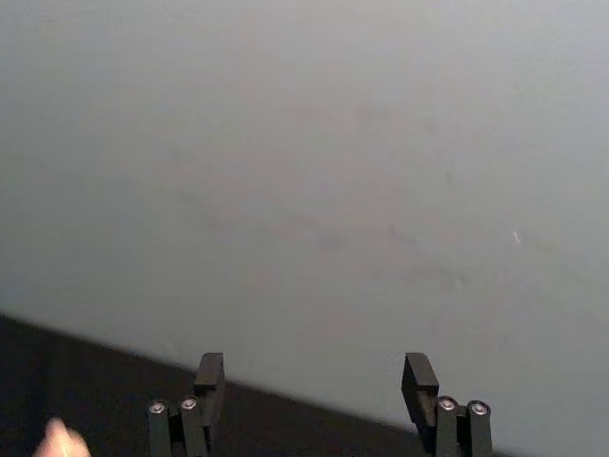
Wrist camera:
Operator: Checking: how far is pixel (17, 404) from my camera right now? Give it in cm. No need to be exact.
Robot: Around 37 cm.
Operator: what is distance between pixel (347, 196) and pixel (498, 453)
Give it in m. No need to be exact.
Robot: ~0.28 m
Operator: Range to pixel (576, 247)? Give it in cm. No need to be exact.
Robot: It's roughly 37 cm from the lens.
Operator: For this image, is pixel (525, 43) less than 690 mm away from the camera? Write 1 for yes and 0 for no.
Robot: 1
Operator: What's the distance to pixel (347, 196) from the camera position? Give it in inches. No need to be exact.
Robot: Roughly 16 in.
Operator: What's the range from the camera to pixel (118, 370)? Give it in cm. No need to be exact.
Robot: 44 cm, roughly.
